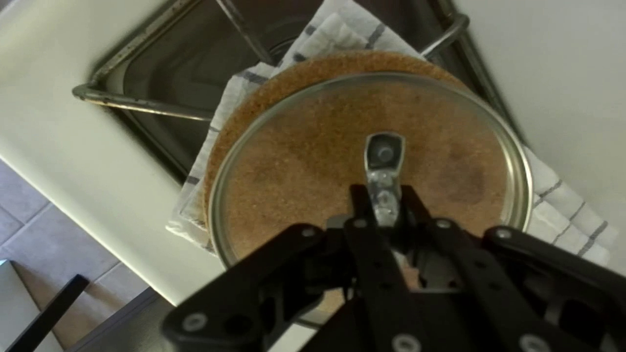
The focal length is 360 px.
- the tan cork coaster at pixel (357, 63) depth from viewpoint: 15.4 cm.
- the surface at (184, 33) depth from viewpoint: 22.6 cm.
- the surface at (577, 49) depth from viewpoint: 23.9 cm.
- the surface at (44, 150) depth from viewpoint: 25.0 cm.
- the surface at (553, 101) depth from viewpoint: 25.2 cm.
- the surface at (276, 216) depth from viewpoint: 18.7 cm.
